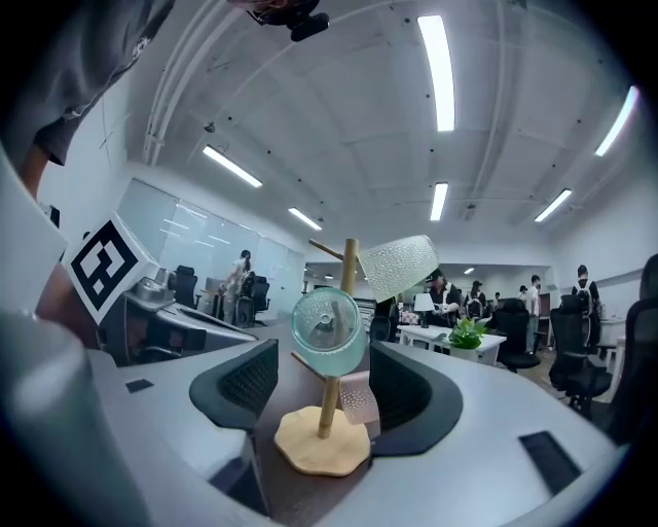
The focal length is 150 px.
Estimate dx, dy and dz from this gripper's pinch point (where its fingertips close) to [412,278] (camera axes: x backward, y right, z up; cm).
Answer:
(-7.5, 11.7, 3.6)

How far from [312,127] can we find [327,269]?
4.634m

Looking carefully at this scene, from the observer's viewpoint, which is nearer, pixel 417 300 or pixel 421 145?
pixel 417 300

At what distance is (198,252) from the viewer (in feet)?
9.151

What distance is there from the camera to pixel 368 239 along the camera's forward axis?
480.7 centimetres

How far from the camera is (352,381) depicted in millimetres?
191

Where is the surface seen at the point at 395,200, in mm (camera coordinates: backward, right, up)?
(-3774, 1846, 1726)

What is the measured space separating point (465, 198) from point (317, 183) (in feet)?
12.305

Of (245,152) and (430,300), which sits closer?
(430,300)

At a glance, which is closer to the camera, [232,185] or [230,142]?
[230,142]

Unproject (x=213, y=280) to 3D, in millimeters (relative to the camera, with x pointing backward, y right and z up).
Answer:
(-2316, -1925, -266)

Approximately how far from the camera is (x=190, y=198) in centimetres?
261.5

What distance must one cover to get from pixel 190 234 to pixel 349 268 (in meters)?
3.839

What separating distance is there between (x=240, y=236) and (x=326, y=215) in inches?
110.11

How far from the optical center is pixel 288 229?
5079 mm

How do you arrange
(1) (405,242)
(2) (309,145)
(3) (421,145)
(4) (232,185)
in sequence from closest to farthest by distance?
(1) (405,242)
(3) (421,145)
(2) (309,145)
(4) (232,185)

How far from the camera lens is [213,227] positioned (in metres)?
3.074

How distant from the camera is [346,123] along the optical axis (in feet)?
6.769

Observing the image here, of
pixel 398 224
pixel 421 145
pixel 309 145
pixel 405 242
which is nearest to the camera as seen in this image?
pixel 405 242

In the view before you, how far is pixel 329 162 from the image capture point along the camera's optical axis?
9.803 feet

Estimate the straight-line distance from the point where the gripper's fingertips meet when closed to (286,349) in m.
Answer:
0.622

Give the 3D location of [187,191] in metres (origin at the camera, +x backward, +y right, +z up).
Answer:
(-2.539, -3.018, 1.592)

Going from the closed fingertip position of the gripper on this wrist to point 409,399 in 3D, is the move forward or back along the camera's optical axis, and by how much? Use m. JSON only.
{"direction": "back", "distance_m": 0.054}

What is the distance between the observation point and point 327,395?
18.9 centimetres

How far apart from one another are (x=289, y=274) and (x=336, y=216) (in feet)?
8.258

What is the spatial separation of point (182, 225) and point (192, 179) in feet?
3.637

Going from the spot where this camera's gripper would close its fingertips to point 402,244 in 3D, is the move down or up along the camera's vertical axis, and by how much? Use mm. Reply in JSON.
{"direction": "up", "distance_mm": 80}
